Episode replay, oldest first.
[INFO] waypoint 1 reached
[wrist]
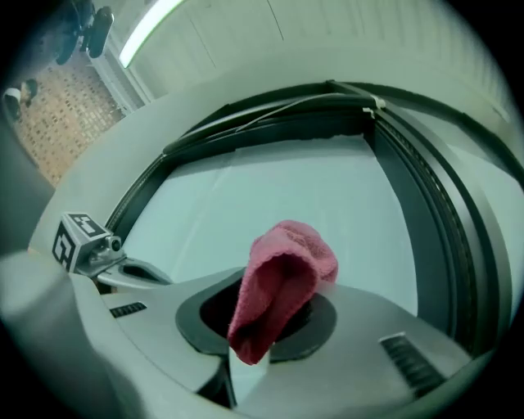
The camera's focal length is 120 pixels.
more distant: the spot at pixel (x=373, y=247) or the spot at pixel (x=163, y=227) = spot at pixel (x=163, y=227)
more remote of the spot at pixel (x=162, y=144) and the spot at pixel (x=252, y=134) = spot at pixel (x=162, y=144)
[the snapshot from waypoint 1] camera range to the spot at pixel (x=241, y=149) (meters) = 0.41
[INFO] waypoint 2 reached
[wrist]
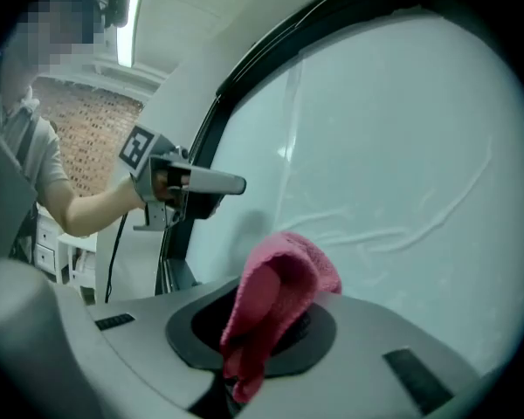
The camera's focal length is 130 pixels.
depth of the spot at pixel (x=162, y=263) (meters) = 0.38
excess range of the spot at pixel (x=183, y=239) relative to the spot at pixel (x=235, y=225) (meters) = 0.20
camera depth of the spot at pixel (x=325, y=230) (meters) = 0.13
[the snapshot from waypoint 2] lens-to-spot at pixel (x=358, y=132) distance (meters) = 0.12
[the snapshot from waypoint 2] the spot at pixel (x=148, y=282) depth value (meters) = 0.42
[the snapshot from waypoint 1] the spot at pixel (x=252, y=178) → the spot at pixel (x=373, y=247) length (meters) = 0.27
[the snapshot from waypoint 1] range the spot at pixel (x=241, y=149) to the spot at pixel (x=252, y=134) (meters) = 0.07
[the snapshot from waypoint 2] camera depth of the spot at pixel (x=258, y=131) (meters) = 0.30
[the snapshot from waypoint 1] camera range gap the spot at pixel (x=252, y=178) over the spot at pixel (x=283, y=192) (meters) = 0.06
